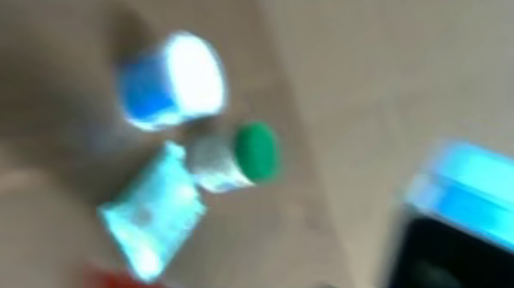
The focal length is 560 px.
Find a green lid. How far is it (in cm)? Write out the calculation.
Location: (256, 138)
Edge pixels: (257, 123), (257, 181)
Span in pixels = 181 − 123 = 58 px
Actual span ≈ 6.4 cm
Distance from the camera = focal length × actual span / span in pixels = 560 × 6.4 / 58 = 61.8 cm
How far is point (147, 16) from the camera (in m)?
0.648
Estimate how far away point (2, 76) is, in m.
0.461
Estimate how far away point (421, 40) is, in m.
0.817
